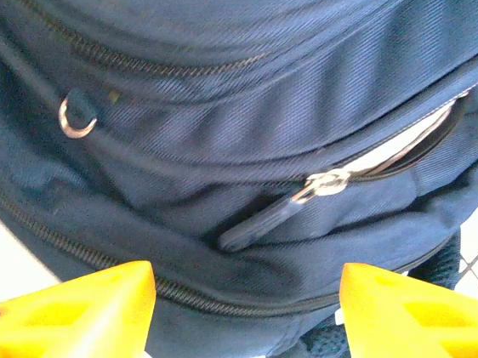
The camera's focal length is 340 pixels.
fingertip-to-bag seen at x=162, y=90 distance (cm) ... 7
